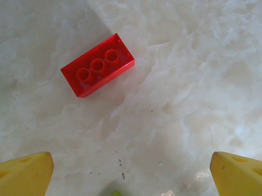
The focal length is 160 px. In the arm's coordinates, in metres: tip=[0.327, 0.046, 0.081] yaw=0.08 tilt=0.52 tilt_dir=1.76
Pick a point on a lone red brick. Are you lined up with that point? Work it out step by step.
Lone red brick: pixel (98, 65)
Spot straight below the gripper: (136, 138)
Offset right in the image ≈ -0.035 m
Offset up in the image ≈ 0.072 m
Image right, in the arm's axes = (cos(yaw), sin(yaw)) = (cos(0.08), sin(0.08)) = (0.997, 0.080)
Image up, in the arm's axes = (-sin(yaw), cos(yaw)) = (-0.080, 0.997)
Move = offset right * image right + offset up * image up = -0.035 * (0.997, 0.080) + 0.072 * (-0.080, 0.997) = (-0.041, 0.069) m
Goal = tip + move = (0.327, 0.046) + (-0.041, 0.069) = (0.286, 0.115) m
Distance to move = sqrt((-0.041)^2 + 0.069^2) = 0.080 m
Lined up (within 0.02 m)? 0.080 >= 0.02, so no
